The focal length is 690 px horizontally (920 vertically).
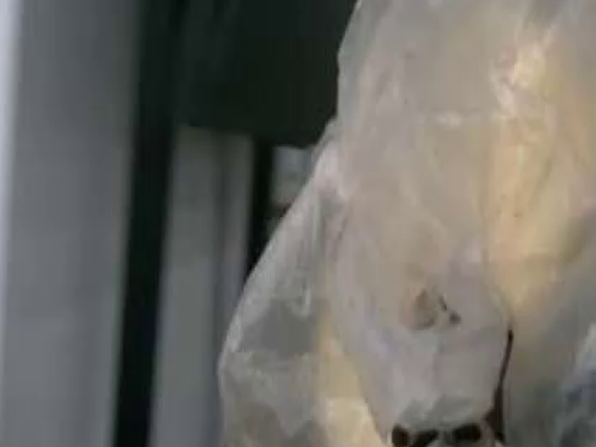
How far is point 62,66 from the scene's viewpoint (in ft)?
2.933

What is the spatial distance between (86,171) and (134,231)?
0.114 meters

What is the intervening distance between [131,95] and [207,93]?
0.506 feet

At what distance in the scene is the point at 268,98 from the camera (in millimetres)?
1124

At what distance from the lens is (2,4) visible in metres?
0.801

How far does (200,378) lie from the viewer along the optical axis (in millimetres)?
1386

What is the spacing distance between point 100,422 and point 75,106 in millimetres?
345

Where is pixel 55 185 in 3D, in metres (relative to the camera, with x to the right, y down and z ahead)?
(-0.279, -0.032, 0.906)

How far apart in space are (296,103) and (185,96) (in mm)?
393

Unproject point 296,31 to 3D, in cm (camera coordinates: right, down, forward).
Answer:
(0.4, -24.1, 120.7)

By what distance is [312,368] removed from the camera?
13.4 cm

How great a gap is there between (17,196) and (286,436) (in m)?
0.774

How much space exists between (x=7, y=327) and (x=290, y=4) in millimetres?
570

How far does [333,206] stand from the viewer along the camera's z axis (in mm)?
135

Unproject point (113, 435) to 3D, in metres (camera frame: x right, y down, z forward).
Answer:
(-0.227, 0.203, 0.937)

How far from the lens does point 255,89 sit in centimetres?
107.5

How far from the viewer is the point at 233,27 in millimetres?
971

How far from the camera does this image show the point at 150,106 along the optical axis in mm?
867
